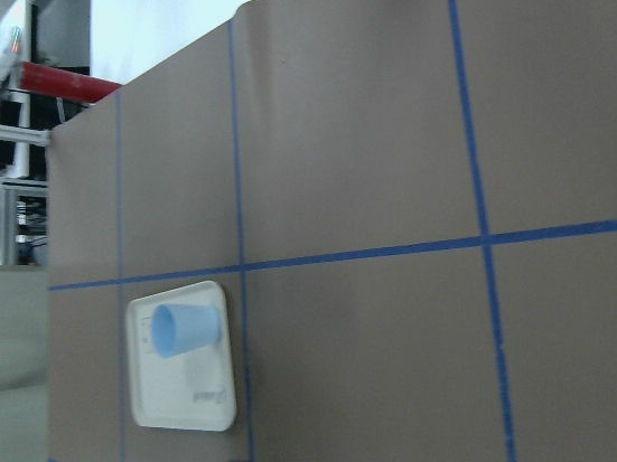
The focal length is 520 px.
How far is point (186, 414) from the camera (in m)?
0.834
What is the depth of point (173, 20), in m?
1.160
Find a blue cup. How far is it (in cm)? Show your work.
Position in the image: (183, 328)
Endpoints: (151, 331), (220, 331)
Size in the image = 220 − 151 = 69 px
Real size ≈ 10.1 cm
Depth = focal length × real size ÷ size in the image = 520 × 10.1 ÷ 69 = 76.1 cm
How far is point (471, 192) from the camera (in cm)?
52.6
